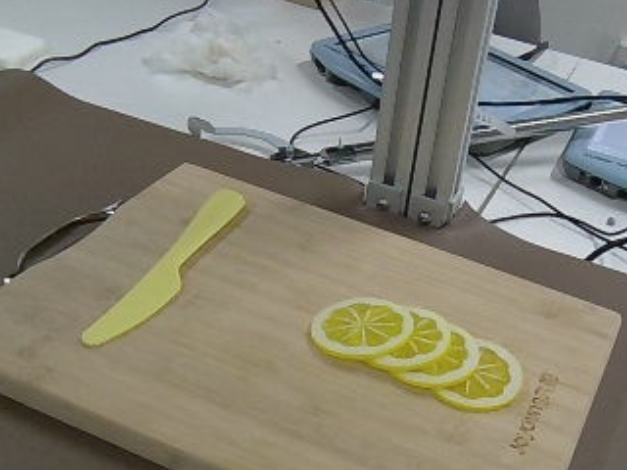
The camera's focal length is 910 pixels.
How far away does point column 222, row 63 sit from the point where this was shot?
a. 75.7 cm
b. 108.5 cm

b

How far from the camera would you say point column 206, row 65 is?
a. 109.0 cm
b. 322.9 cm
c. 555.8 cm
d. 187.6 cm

a

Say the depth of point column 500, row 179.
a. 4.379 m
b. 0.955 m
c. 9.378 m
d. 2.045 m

b

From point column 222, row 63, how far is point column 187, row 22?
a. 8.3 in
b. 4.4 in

b

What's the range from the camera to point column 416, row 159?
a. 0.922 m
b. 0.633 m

b

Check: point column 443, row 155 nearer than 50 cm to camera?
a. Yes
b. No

b

